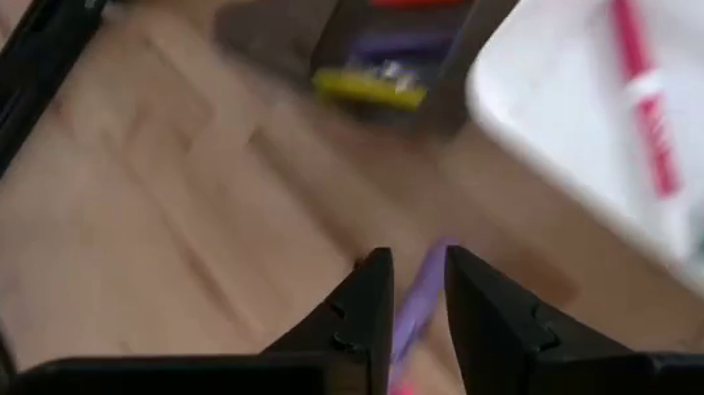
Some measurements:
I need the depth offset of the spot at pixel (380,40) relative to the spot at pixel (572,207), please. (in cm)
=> about 5.0 centimetres
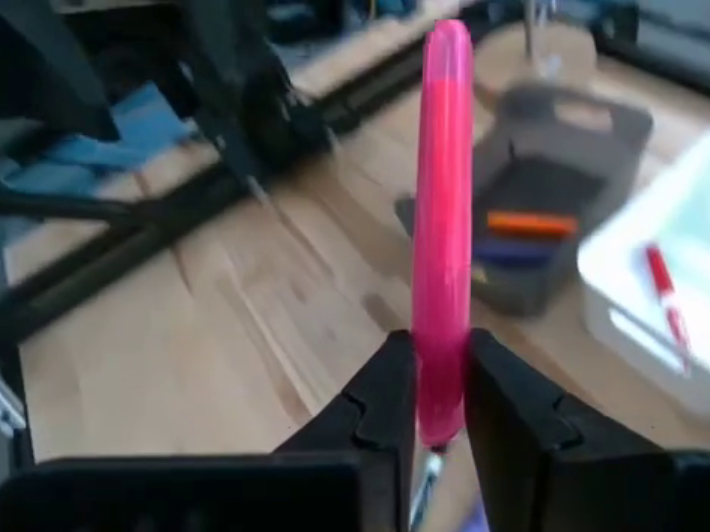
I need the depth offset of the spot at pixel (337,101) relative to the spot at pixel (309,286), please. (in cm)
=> about 14.4 centimetres
